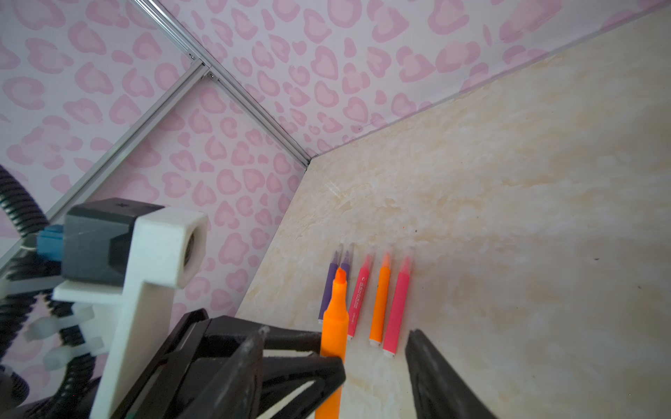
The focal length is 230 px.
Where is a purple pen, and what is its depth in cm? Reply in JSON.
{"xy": [339, 252], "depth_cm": 44.7}
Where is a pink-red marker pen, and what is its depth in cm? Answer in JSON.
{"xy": [392, 333], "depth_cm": 28.9}
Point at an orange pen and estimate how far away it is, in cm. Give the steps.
Pixel: (385, 271)
Edges: (374, 345), (387, 248)
Size in the image = sqrt((387 - 374)^2 + (345 - 248)^2) = 98 px
Real size: about 13.2 cm
Depth = focal length * real size / size in the image = 230 * 13.2 / 98 = 31.0 cm
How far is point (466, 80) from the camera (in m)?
0.467
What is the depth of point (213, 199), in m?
0.665
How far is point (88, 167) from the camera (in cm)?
50.4
